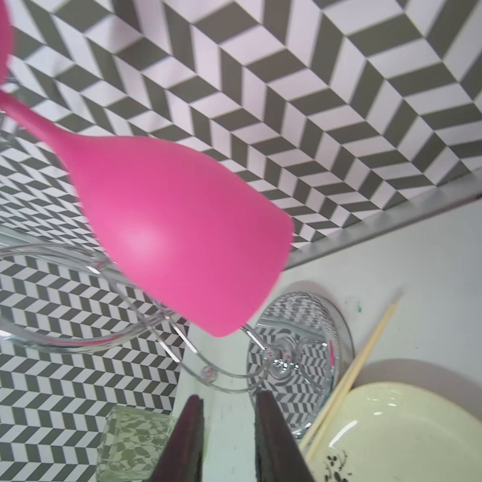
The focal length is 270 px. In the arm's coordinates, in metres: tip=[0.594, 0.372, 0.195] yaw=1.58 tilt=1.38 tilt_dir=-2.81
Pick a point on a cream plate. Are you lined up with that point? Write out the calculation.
Cream plate: at (399, 434)
Where the gripper would land if lowered vertically: (465, 452)
Gap right in the image ≈ -0.037 m
Gap up in the image ≈ 0.014 m
Image right, in the arm's axes = (cos(yaw), sin(yaw)) = (cos(1.58), sin(1.58)) = (-0.009, 1.000)
Image up, in the arm's axes = (-sin(yaw), cos(yaw)) = (-1.000, -0.009)
Move = gap right * image right + gap up * image up = -0.037 * (-0.009, 1.000) + 0.014 * (-1.000, -0.009) = (-0.014, -0.037) m
New position = tip + move = (0.594, 0.372) + (-0.014, -0.037) = (0.580, 0.335) m
Length of the move = sqrt((-0.014)^2 + (-0.037)^2) = 0.040 m
Lined up (within 0.02 m)? 0.040 >= 0.02, so no
